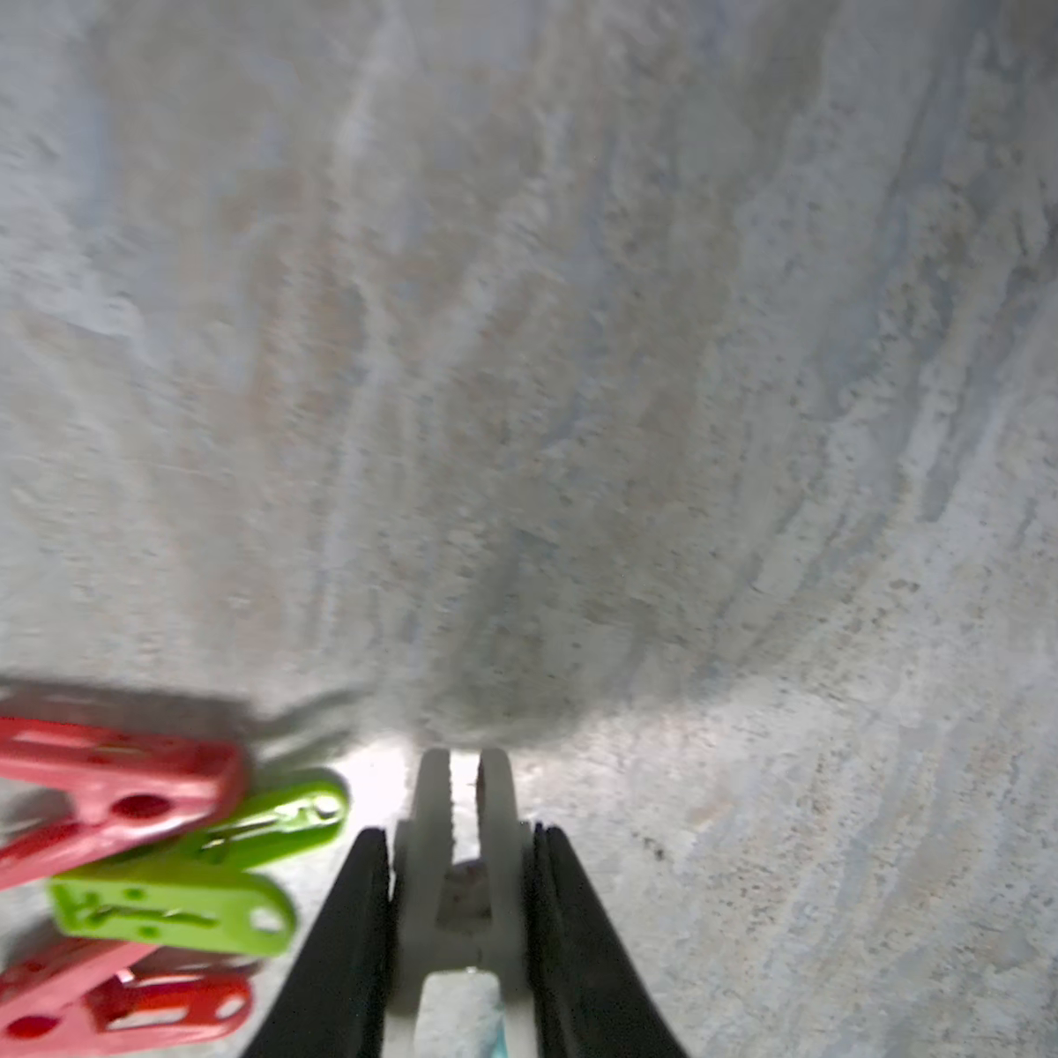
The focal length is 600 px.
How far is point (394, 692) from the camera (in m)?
0.120
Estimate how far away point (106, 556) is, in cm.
11.5
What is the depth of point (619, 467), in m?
0.113
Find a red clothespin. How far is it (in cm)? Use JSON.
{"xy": [66, 1004], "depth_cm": 12.0}
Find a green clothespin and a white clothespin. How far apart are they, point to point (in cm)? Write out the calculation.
Green clothespin: at (178, 894), depth ≈ 10.4 cm
White clothespin: at (443, 890), depth ≈ 8.0 cm
Gap in the image plane ≈ 4.8 cm
Depth gap = 10.4 - 8.0 = 2.4 cm
Total distance = sqrt(gap in the image plane^2 + depth gap^2) = sqrt(4.8^2 + 2.4^2) = 5.4 cm
